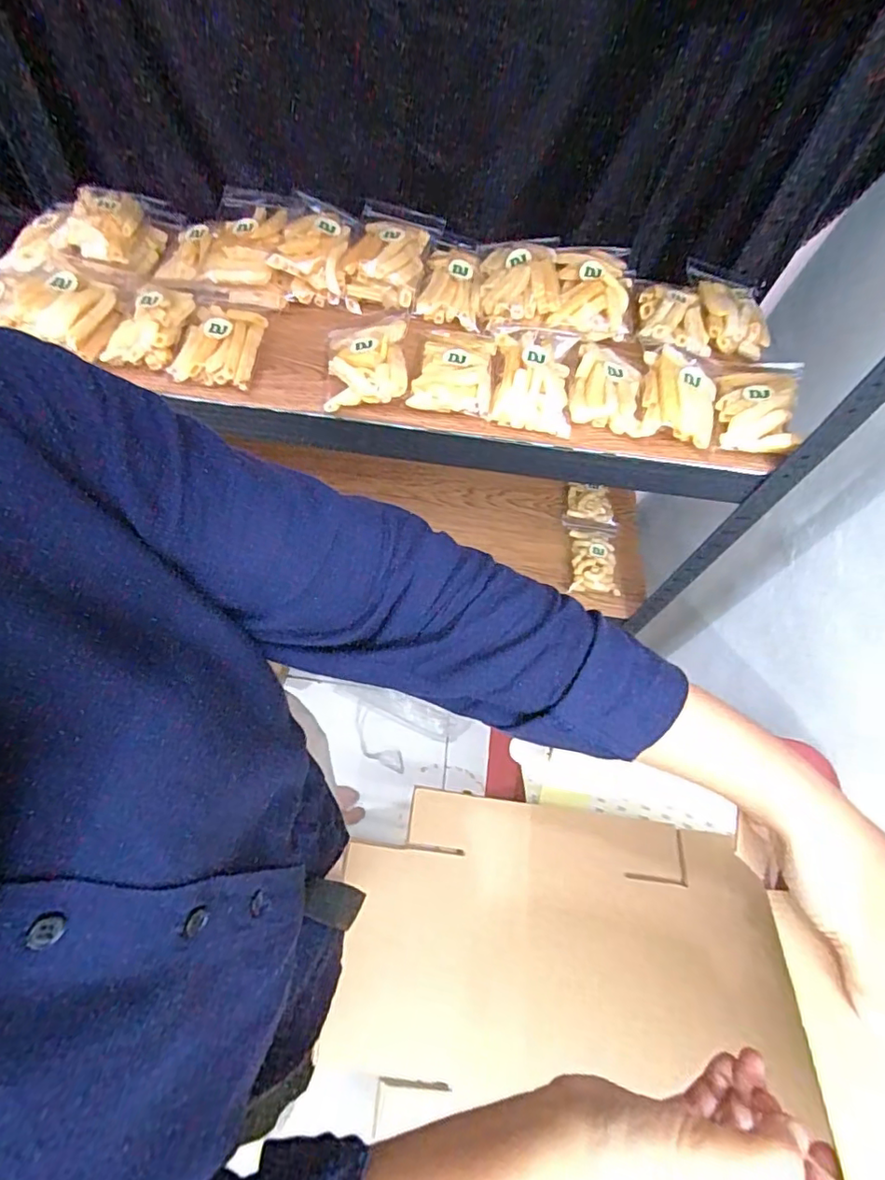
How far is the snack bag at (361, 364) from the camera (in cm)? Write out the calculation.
Opposite edges: (386, 317), (386, 404)
Real size: about 9.4 cm
Size in the image = 404 - 317 = 87 px
Focal length: about 550 px
Depth = focal length * real size / size in the image = 550 * 9.4 / 87 = 59.4 cm
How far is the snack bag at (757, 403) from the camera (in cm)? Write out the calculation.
Opposite edges: (757, 365), (757, 454)
Real size: about 9.5 cm
Size in the image = 454 - 365 = 89 px
Depth = focal length * real size / size in the image = 550 * 9.5 / 89 = 58.7 cm
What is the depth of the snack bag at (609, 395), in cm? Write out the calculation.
Opposite edges: (609, 347), (610, 432)
Real size: about 9.0 cm
Size in the image = sqrt((610 - 609)^2 + (432 - 347)^2) = 85 px
Depth = focal length * real size / size in the image = 550 * 9.0 / 85 = 58.2 cm
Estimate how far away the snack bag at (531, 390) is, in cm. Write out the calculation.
Opposite edges: (531, 329), (531, 432)
Real size: about 10.9 cm
Size in the image = 432 - 329 = 103 px
Depth = focal length * real size / size in the image = 550 * 10.9 / 103 = 58.2 cm
